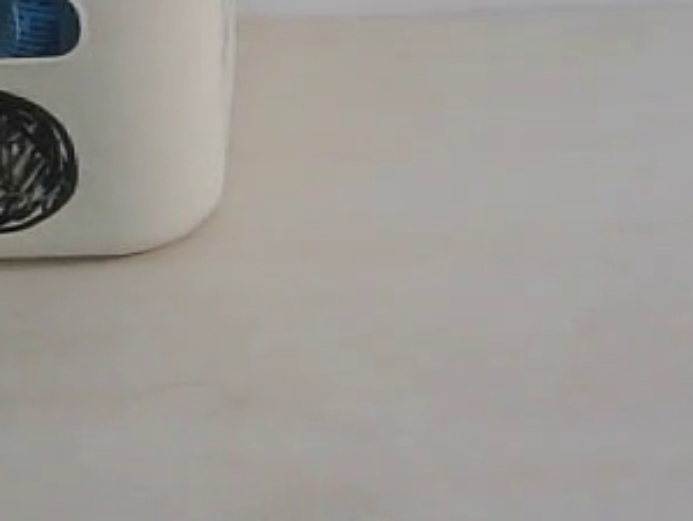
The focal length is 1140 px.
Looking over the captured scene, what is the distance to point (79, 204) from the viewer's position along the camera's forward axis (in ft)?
1.472

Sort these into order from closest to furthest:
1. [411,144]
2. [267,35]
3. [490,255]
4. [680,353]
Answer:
1. [680,353]
2. [490,255]
3. [411,144]
4. [267,35]

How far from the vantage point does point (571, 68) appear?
0.622 m

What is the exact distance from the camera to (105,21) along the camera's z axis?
0.403 metres

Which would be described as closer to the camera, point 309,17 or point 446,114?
point 446,114

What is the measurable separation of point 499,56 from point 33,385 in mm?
340

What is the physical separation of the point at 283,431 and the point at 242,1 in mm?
358

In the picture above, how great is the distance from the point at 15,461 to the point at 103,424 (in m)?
0.031

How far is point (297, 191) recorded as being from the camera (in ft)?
1.696

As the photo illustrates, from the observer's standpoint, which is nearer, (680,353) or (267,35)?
(680,353)

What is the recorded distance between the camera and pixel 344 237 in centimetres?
48.5

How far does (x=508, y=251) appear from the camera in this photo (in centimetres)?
47.4

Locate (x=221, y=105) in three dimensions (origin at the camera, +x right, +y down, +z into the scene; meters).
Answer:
(-0.053, -0.065, 0.482)

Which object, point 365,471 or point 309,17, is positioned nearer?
point 365,471

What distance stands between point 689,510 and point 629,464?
0.081 feet

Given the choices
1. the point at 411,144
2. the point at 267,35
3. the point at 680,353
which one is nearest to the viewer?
the point at 680,353

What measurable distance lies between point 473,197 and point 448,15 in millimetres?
210

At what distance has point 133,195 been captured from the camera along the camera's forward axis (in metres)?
0.450

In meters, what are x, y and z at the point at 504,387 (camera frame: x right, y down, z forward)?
(0.056, 0.045, 0.401)

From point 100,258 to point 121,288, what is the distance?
25 millimetres

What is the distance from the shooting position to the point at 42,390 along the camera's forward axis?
15.91 inches

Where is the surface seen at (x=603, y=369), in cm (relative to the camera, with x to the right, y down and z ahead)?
(9.2, 3.9, 40.9)

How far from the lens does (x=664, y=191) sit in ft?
1.682
